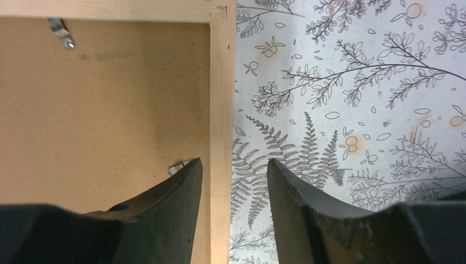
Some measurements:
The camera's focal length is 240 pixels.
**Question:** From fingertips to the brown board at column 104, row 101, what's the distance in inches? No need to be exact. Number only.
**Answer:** 4

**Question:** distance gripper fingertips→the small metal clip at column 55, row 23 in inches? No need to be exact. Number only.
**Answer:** 6

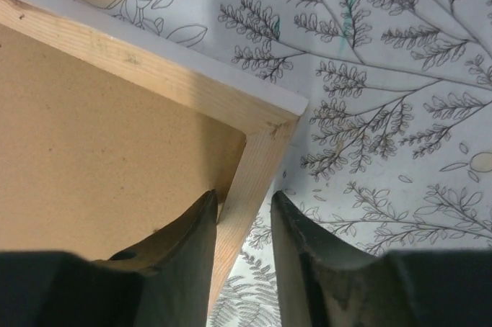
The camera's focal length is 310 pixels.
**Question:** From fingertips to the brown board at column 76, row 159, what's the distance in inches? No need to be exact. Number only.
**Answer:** 4

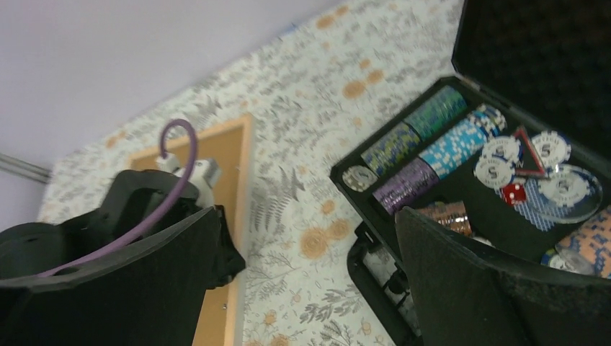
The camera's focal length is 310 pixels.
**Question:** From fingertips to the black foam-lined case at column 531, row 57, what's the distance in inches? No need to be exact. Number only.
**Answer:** 12

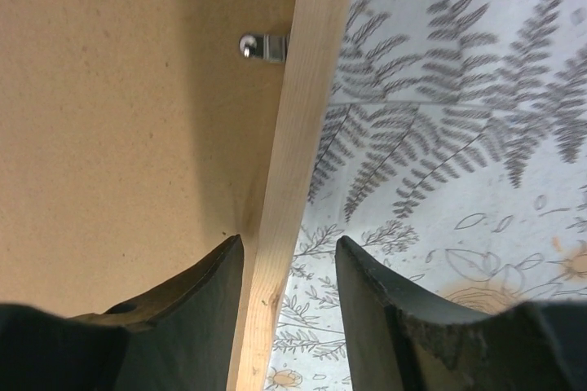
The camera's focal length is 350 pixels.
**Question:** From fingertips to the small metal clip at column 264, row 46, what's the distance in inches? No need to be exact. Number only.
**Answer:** 3

